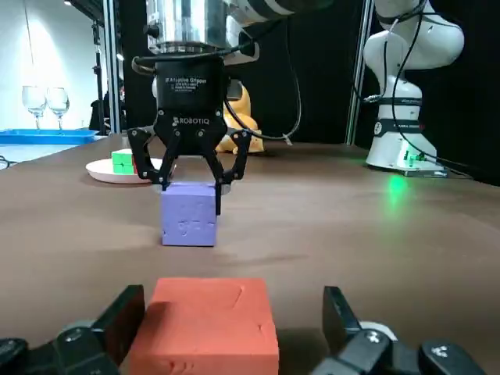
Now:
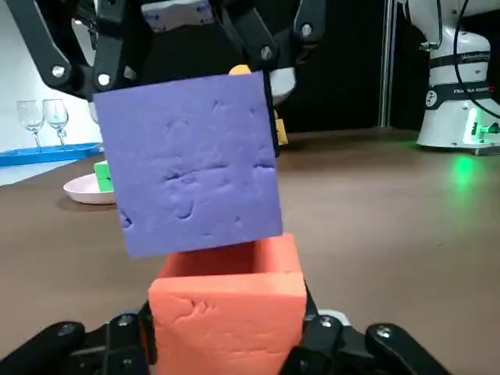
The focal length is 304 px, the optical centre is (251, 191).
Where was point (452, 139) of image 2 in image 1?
[390, 162]
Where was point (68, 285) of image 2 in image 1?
[115, 227]
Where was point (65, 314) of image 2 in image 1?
[121, 239]
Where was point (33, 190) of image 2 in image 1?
[54, 167]
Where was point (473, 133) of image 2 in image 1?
[405, 159]
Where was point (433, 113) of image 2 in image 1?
[379, 140]
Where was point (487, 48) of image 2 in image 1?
[420, 96]
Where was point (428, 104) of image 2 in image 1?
[375, 132]
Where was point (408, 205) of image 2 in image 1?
[337, 203]
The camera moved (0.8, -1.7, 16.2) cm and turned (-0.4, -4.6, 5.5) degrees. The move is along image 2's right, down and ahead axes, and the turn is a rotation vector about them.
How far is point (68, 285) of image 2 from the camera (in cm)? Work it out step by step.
Match in image 1: (115, 227)
Lens distortion: small
Corrected for the turn = (115, 227) rotated by (0.4, 4.6, -5.5) degrees = (147, 235)
Parallax in x = 147 - 68 = 79 px
Pixels from centre = 147 - 251 = -104 px
Depth = (focal length * move right - pixels from centre * move ahead) / parallax = (304 * 0.8 - (-104) * 16.2) / 79 = (243.2 - (-1684.8)) / 79 = 1928 / 79 = 24.4 cm
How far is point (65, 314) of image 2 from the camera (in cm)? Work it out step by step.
Match in image 1: (121, 239)
Lens distortion: small
Corrected for the turn = (121, 239) rotated by (0.4, 4.6, -5.5) degrees = (154, 246)
Parallax in x = 154 - 65 = 89 px
Pixels from centre = 154 - 251 = -97 px
Depth = (focal length * move right - pixels from centre * move ahead) / parallax = (304 * 0.8 - (-97) * 16.2) / 89 = (243.2 - (-1571.4)) / 89 = 1814.6 / 89 = 20.4 cm
